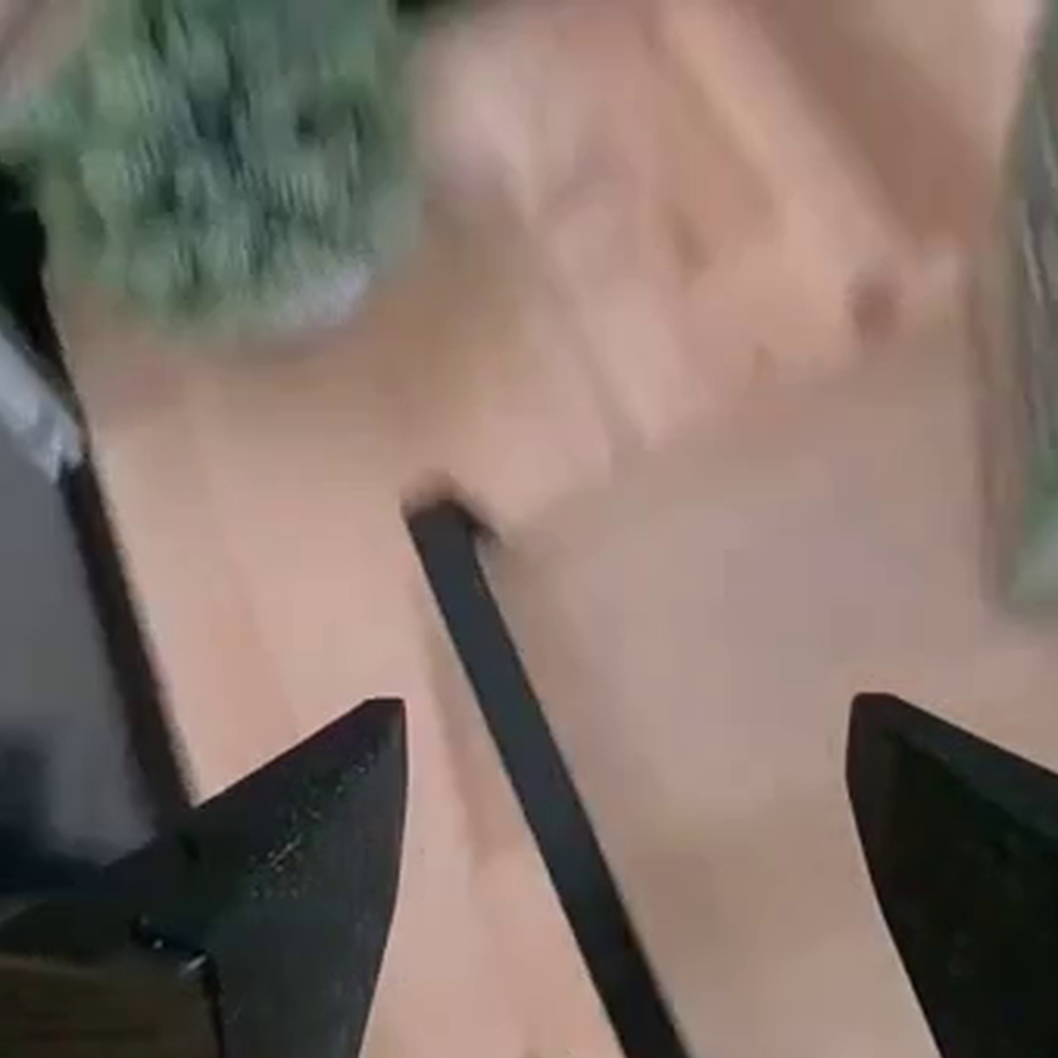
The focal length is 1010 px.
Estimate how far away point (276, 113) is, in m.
0.333
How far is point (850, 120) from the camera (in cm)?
39.3
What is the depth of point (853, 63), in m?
0.399
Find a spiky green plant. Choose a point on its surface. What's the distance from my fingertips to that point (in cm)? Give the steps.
Where the fingertips would meet: pixel (637, 735), depth ~ 10.9 cm
Spiky green plant: pixel (207, 142), depth ~ 33.6 cm
Ahead = object depth - fingertip depth = 33.6 - 10.9 = 22.7 cm
Right of the fingertips ~ -12.1 cm
Down from the fingertips ~ -15.9 cm
Total distance = sqrt(ahead**2 + right**2 + down**2) = sqrt(22.7**2 + (-12.1)**2 + (-15.9)**2) = 30.2 cm
